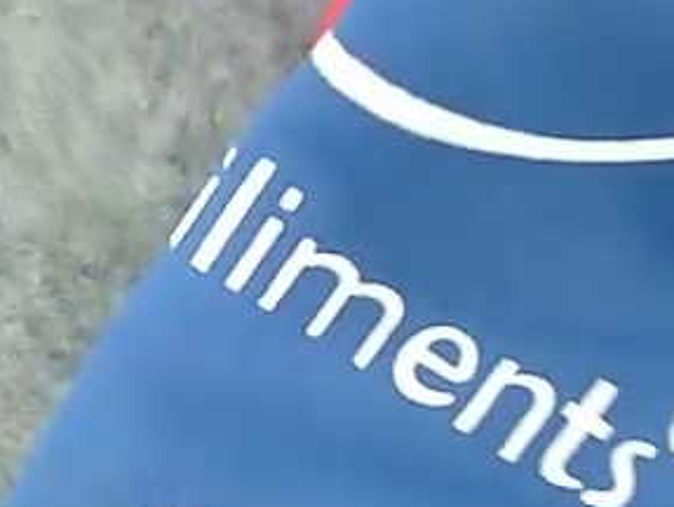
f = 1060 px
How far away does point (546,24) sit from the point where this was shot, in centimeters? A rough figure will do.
15 cm.
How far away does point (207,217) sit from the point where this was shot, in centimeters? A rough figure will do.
16 cm.
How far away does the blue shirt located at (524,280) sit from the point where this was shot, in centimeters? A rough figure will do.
16 cm.
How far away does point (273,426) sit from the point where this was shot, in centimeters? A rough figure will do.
17 cm.
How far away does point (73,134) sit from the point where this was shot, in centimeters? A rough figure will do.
22 cm.
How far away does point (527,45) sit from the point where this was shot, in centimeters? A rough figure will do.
15 cm.
